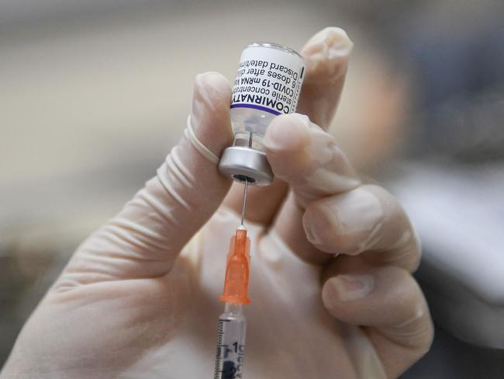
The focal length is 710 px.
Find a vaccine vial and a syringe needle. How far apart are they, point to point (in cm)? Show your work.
Vaccine vial: at (259, 108), depth: about 17.2 cm
Syringe needle: at (244, 202), depth: about 18.6 cm
Difference across the image: about 2.3 cm
Depth difference = 18.6 - 17.2 = 1.4 cm
Straight-line distance = sqrt(difference across the image^2 + depth difference^2) = sqrt(2.3^2 + 1.4^2) = 2.7 cm
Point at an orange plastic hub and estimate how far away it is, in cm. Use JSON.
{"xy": [237, 269], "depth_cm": 17.5}
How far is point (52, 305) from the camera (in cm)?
19.1
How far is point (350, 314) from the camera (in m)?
0.20
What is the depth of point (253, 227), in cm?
22.9
